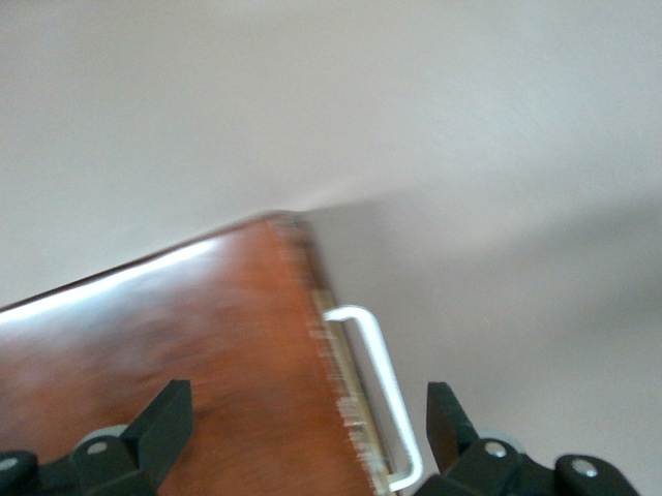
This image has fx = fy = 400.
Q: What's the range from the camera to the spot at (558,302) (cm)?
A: 48.3 cm.
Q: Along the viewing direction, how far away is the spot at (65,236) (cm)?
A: 48.5 cm.
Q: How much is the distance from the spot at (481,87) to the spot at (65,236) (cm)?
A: 52.9 cm.
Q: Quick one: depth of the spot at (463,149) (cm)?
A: 47.0 cm.
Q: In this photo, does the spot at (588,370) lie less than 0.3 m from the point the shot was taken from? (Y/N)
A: N.
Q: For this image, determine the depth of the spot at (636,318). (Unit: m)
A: 0.484 m.
